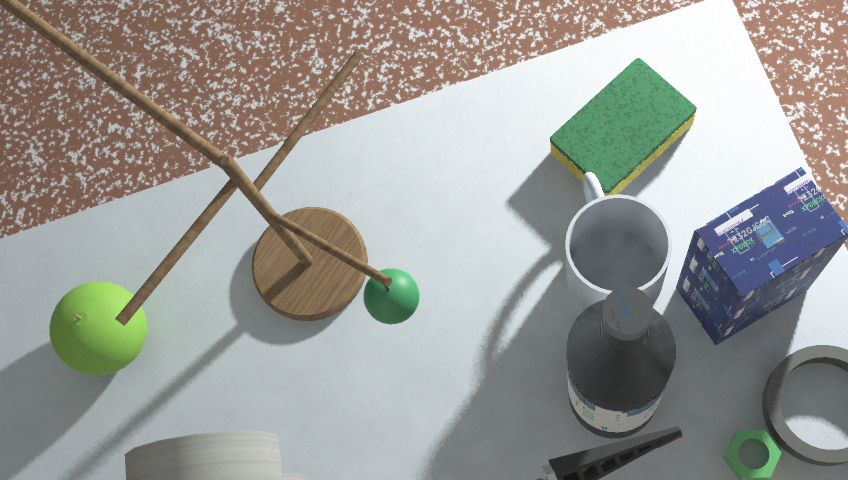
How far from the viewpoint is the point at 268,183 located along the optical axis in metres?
1.050

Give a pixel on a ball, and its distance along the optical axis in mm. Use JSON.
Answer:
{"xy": [392, 299], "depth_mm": 815}

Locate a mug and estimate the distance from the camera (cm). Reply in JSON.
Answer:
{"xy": [615, 246], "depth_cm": 98.1}

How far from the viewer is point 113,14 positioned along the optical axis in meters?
2.200

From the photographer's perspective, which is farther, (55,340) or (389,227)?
(389,227)

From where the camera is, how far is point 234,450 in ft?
1.991

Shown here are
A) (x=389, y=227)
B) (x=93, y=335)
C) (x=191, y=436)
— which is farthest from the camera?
(x=389, y=227)

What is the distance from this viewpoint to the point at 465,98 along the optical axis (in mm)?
1049

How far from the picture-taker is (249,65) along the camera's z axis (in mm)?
2124

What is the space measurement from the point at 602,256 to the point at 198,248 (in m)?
0.378

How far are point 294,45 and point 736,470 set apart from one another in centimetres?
144.3

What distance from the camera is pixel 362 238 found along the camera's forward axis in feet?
3.319

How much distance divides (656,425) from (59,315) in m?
0.525

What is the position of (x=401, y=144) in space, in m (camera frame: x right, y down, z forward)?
(-0.021, -0.091, 1.043)

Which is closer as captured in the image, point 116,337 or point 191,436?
point 191,436

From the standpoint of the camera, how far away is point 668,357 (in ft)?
2.467

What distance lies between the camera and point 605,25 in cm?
204.8

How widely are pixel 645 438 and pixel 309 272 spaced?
0.415 metres

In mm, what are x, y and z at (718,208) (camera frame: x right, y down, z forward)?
(264, -28, 983)
